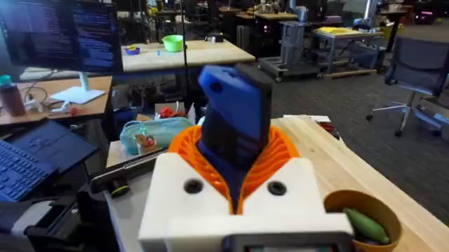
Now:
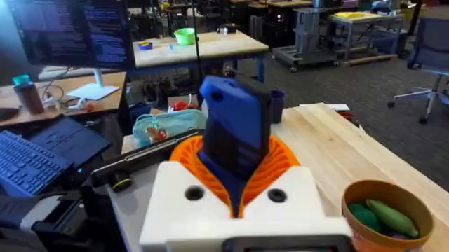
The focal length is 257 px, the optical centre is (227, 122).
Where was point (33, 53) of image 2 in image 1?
[16, 54]
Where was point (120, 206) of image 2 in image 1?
[117, 212]
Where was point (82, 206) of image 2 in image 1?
[75, 211]
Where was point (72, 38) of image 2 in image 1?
[59, 41]
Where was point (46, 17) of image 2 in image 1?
[33, 18]
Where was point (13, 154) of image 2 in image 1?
out of view
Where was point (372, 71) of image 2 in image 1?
[353, 85]
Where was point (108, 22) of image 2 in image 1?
[97, 27]
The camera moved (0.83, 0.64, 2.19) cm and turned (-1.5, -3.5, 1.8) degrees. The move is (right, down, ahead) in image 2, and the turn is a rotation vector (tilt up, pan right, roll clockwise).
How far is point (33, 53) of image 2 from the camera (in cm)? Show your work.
In image 1: (16, 54)
Lens distortion: small
With the camera's turn undone = (16, 54) rotated by (1.5, 3.5, -1.8) degrees = (38, 56)
Shift in x = 38 - 33 = 5 px, too small to triangulate
Estimated depth ~ 111.4 cm
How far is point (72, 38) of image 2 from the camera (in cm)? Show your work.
In image 1: (59, 41)
Lens distortion: small
With the camera's turn undone = (59, 41) rotated by (1.5, 3.5, -1.8) degrees = (77, 42)
Shift in x = 77 - 72 = 5 px, too small to triangulate
Estimated depth ~ 106.2 cm
